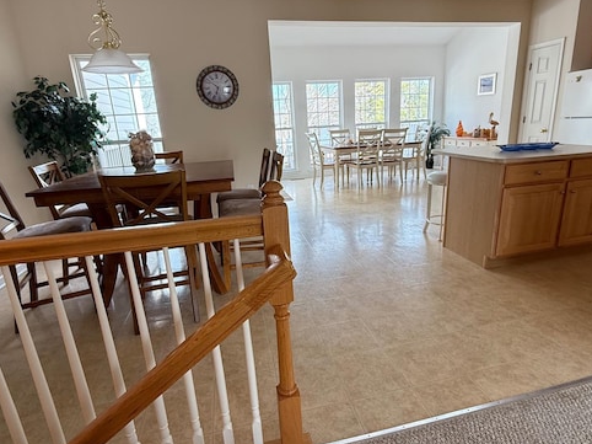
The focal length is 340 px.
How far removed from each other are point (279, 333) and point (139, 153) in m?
2.10

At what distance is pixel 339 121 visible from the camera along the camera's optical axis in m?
7.07

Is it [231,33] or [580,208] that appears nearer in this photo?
[580,208]

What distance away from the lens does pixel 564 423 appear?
1.34 meters

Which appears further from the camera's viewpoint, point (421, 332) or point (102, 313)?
point (421, 332)

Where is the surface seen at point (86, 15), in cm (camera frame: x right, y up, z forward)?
(-216, 214, 355)

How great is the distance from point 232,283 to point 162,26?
293 cm

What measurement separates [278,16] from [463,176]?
2835mm

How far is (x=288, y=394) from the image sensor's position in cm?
112

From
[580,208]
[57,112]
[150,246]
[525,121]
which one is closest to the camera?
[150,246]

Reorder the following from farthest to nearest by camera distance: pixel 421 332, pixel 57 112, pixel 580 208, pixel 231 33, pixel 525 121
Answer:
pixel 525 121, pixel 231 33, pixel 57 112, pixel 580 208, pixel 421 332

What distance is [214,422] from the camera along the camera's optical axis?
1490 millimetres

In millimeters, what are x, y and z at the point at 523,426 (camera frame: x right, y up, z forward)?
(892, -795, 1341)

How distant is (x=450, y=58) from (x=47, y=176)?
7.33 meters

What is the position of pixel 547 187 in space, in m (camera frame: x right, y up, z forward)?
(1.85, 0.26, 2.48)

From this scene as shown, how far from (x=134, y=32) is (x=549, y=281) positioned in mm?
4517

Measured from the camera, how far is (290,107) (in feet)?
22.3

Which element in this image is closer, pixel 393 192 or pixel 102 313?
pixel 102 313

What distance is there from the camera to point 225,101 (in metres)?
4.08

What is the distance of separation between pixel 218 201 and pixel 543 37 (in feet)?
15.6

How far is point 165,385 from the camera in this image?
98 centimetres

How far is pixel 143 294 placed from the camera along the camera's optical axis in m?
2.48

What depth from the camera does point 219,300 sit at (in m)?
2.46
